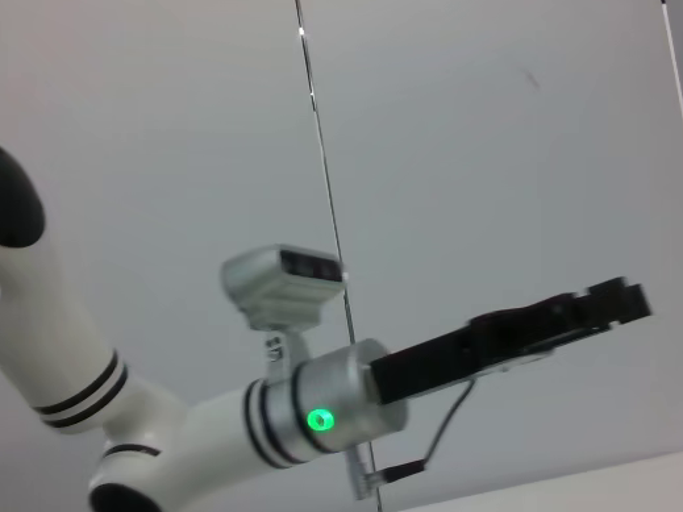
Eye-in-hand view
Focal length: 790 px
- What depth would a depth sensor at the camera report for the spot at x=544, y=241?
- 86.0 centimetres
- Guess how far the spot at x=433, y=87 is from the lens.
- 85.7 centimetres
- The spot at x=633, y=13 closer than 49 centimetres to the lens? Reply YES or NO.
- NO
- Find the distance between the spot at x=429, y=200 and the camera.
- 85.4 centimetres
